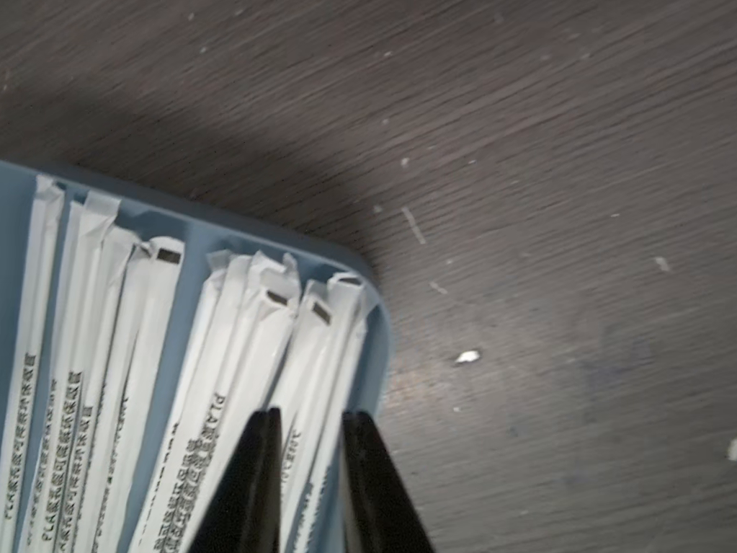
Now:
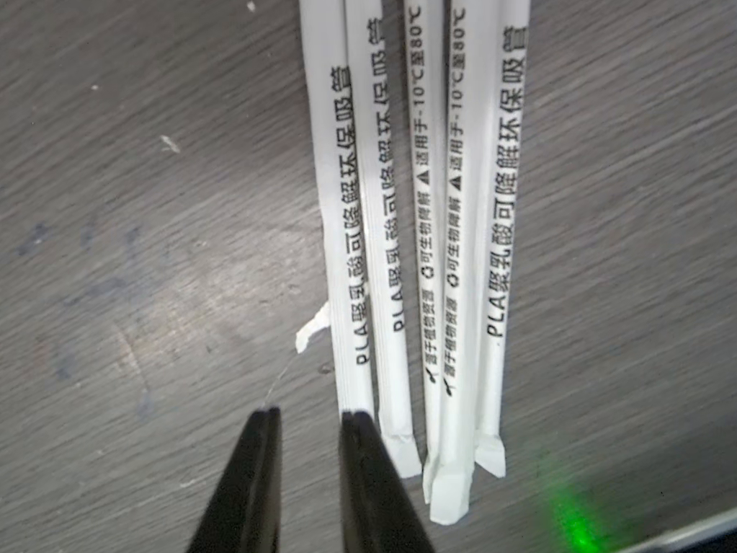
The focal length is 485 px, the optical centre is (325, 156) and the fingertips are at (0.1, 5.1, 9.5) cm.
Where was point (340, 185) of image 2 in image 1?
out of view
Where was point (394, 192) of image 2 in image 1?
out of view
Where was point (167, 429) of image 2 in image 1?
[588, 504]
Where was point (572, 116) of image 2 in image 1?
out of view
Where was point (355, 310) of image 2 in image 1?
out of view
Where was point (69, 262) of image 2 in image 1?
[551, 341]
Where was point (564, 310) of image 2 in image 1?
out of view
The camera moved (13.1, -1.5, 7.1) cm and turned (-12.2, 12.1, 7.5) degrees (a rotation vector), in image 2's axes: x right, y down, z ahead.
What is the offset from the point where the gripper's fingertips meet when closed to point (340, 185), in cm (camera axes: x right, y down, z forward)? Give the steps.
Same point in image 1: out of view, so can't triangulate
Depth ≈ 13.9 cm
Right of the camera = (x - centre x) * depth / focal length = (340 - 325) * 13.9 / 485 = 0.4 cm
Down from the camera = (y - centre y) * depth / focal length = (185 - 156) * 13.9 / 485 = 0.8 cm
From the fingertips = (right, down, depth) - fingertips = (0.4, 0.8, 13.9) - (0.1, 5.1, 9.5) = (0.3, -4.3, 4.4) cm
Between the fingers? no
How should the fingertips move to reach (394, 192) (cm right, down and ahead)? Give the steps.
Same point in image 1: out of view, so can't triangulate
Depth ≈ 14.2 cm
Right of the camera = (x - centre x) * depth / focal length = (394 - 325) * 14.2 / 485 = 2.0 cm
Down from the camera = (y - centre y) * depth / focal length = (192 - 156) * 14.2 / 485 = 1.1 cm
From the fingertips = (right, down, depth) - fingertips = (2.0, 1.1, 14.2) - (0.1, 5.1, 9.5) = (1.9, -4.0, 4.7) cm
Between the fingers? no
